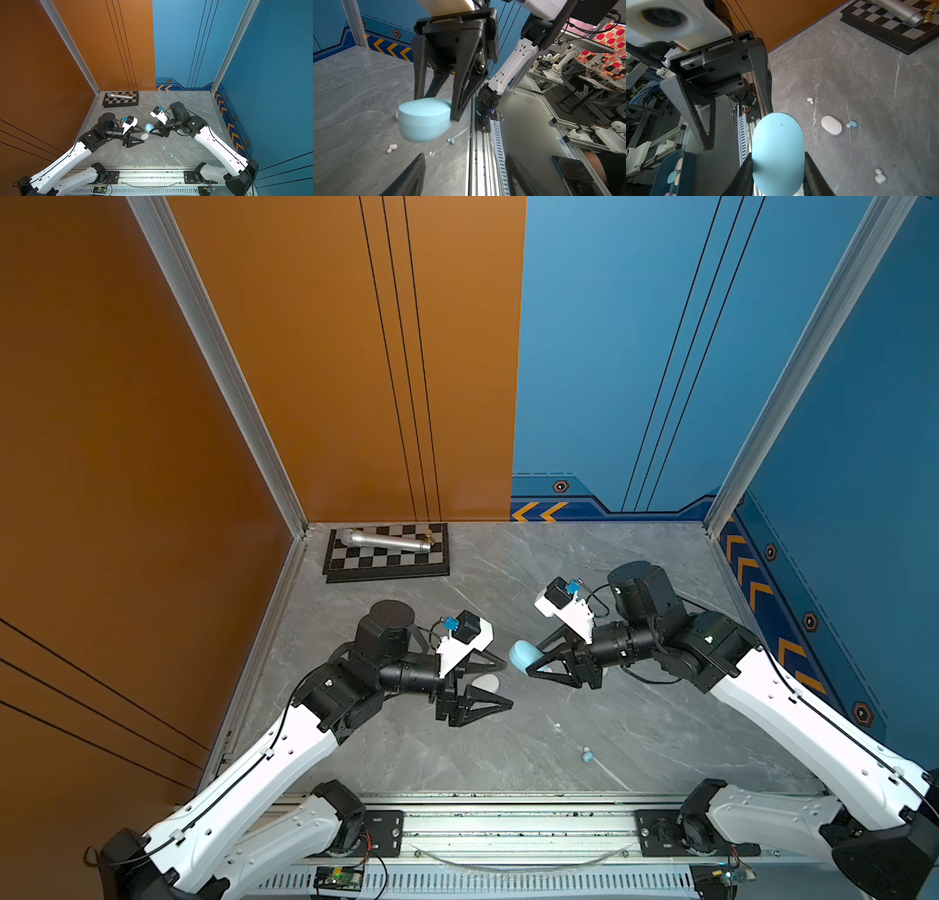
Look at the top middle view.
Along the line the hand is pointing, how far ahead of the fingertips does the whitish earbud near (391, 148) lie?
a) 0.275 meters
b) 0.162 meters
b)
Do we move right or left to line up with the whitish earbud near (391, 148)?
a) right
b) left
b)
